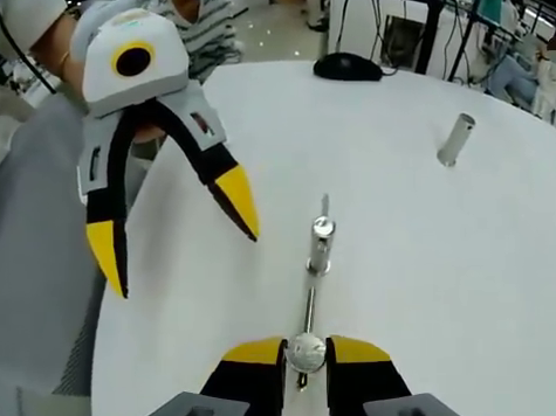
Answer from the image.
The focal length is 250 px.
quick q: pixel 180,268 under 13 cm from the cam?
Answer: nope
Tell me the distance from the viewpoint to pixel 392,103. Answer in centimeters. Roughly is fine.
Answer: Maybe 30 cm.
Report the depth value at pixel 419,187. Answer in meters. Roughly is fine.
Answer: 0.22 m from the camera.
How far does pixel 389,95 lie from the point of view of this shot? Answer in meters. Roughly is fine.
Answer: I'd estimate 0.31 m.
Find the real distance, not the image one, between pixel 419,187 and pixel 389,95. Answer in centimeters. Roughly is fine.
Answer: Roughly 18 cm in a straight line.
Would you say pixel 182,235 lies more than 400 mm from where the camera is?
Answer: nope
